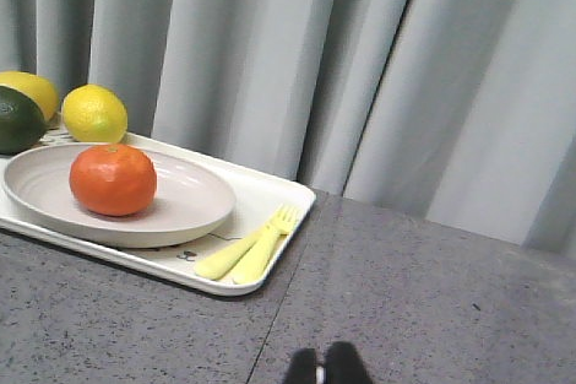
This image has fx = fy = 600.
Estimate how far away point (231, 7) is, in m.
0.669
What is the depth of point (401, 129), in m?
0.679
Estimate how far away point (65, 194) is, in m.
0.577
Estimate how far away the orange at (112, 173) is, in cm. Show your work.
Actual size ≈ 6.5 cm
Endpoints: (112, 144), (112, 215)
Apparent size = 215 - 144 = 71 px
Depth = focal length * actual size / apparent size = 600 * 6.5 / 71 = 54.9 cm
